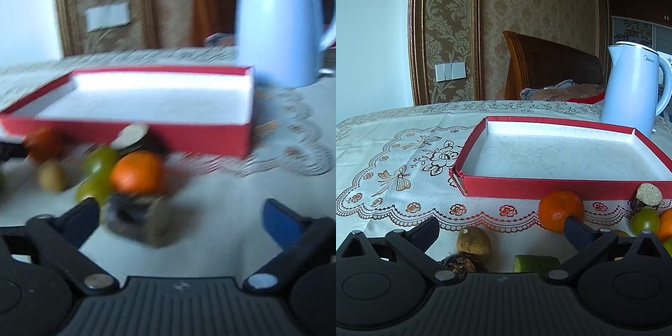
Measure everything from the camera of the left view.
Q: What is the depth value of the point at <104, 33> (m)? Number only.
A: 1.033
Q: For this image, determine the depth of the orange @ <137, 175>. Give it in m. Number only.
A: 0.200
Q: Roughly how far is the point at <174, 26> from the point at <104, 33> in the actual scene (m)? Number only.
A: 0.377
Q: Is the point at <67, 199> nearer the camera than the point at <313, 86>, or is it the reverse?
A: point at <67, 199>
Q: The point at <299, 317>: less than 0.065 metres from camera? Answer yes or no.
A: Yes
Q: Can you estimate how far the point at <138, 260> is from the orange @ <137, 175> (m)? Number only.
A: 0.061
